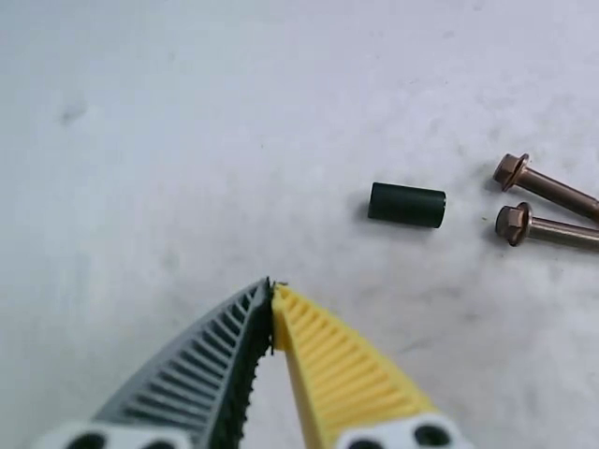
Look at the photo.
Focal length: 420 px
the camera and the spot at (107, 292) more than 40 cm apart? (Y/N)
N
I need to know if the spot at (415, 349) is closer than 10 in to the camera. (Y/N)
Y
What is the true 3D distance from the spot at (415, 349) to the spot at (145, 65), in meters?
Roughly 0.208 m.
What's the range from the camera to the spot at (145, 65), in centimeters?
It's roughly 24.6 cm from the lens.
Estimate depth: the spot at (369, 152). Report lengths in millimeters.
That's 214 mm.
